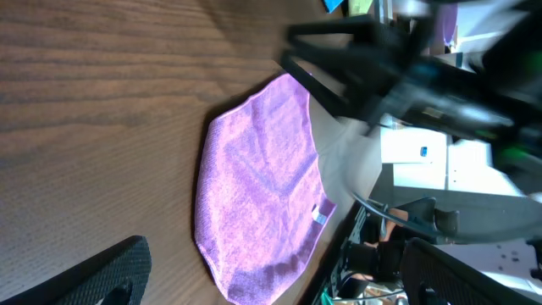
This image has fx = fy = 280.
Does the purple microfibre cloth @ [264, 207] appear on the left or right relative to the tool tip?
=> left
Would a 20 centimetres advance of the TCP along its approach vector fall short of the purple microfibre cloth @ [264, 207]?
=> yes
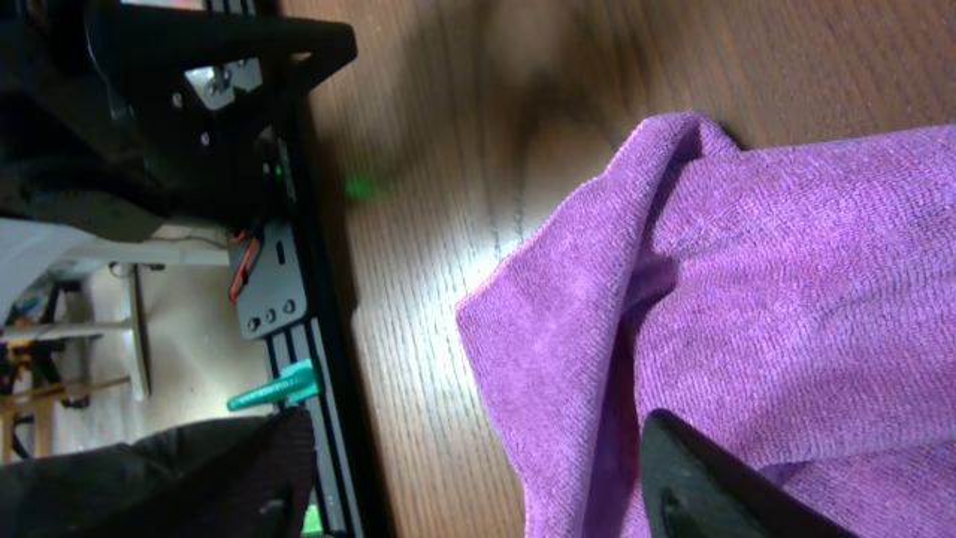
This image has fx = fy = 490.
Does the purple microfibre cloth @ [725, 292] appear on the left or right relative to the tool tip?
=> right
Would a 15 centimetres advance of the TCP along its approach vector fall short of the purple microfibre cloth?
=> no
